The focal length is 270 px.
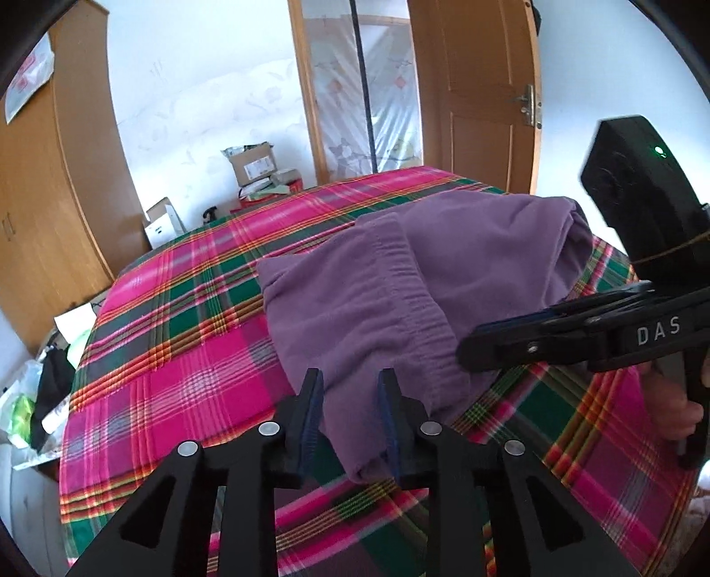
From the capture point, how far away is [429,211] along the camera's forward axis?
0.785 feet

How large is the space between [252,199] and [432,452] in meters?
1.186

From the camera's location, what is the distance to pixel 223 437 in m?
0.155

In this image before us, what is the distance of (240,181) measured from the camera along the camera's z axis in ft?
3.533

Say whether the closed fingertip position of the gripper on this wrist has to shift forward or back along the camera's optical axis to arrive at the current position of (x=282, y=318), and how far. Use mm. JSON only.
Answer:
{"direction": "forward", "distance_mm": 66}

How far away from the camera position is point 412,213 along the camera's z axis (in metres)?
0.247

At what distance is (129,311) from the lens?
11.07 inches

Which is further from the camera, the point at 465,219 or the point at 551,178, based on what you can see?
the point at 551,178

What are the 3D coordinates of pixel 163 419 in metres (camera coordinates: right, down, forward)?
(-0.152, 0.091, 0.165)

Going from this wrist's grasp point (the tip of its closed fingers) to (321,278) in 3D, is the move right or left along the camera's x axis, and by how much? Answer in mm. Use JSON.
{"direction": "left", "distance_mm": 23}

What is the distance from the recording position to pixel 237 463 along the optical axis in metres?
0.061

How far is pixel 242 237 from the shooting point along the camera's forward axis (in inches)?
15.39

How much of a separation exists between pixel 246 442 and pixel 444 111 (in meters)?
1.757

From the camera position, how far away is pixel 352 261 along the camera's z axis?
7.67 inches

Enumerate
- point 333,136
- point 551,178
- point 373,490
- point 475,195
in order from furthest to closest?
point 333,136, point 551,178, point 475,195, point 373,490

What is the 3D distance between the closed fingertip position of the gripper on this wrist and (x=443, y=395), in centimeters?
4.9

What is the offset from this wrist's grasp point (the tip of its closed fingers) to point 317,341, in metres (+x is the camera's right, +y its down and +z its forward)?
(-0.023, -0.012, 0.038)

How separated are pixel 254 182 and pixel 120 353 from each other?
1075mm

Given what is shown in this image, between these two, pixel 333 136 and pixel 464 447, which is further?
pixel 333 136

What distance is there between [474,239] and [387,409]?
166 mm

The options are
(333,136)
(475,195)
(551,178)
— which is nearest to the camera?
(475,195)

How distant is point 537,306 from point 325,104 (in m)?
1.674

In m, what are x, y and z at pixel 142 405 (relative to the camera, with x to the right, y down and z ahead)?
(-0.185, 0.087, 0.174)

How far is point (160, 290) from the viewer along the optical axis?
0.309 m

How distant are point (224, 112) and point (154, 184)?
1.619ft

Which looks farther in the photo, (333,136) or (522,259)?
(333,136)

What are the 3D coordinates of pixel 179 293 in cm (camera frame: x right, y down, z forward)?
(-22.1, -1.5, 29.5)
